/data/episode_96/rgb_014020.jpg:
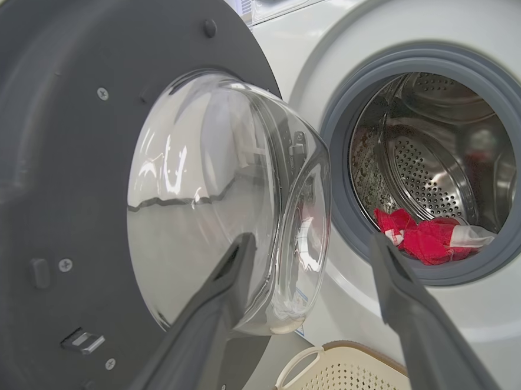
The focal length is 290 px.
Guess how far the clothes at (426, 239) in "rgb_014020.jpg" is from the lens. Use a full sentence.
The estimated depth of the clothes at (426, 239) in "rgb_014020.jpg" from the camera is 43.6 centimeters.
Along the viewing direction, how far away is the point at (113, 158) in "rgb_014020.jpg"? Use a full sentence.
Relative to the camera, the point at (113, 158) in "rgb_014020.jpg" sits at a depth of 20.1 centimeters.
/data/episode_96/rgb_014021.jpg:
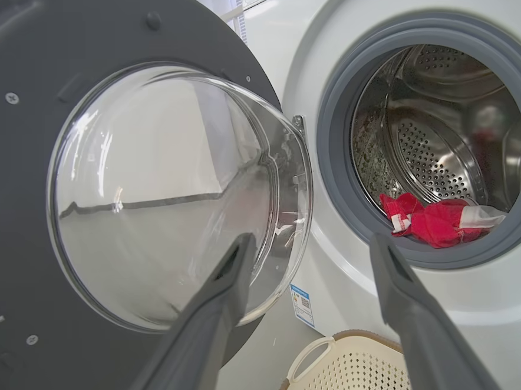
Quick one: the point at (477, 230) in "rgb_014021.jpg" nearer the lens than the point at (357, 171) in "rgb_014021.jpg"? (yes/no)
yes
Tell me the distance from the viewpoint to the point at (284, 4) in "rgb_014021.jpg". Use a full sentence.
Seen from the camera, the point at (284, 4) in "rgb_014021.jpg" lies at a depth of 44.6 centimeters.
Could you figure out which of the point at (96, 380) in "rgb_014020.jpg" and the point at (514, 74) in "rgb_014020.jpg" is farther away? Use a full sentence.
For the point at (96, 380) in "rgb_014020.jpg" versus the point at (514, 74) in "rgb_014020.jpg", the deeper object is the point at (514, 74) in "rgb_014020.jpg".
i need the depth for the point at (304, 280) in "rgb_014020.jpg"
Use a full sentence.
In camera coordinates, the point at (304, 280) in "rgb_014020.jpg" has a depth of 31.9 centimeters.
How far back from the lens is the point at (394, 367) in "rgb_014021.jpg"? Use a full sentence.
From where the picture was taken, the point at (394, 367) in "rgb_014021.jpg" is about 46.8 centimeters away.
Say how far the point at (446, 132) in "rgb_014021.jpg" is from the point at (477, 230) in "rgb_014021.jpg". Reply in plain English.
Straight-line distance, the point at (446, 132) in "rgb_014021.jpg" to the point at (477, 230) in "rgb_014021.jpg": 35.7 centimeters.
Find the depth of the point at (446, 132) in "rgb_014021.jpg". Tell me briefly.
The depth of the point at (446, 132) in "rgb_014021.jpg" is 64.5 centimeters.
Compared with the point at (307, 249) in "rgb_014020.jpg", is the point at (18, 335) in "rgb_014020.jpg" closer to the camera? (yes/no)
yes
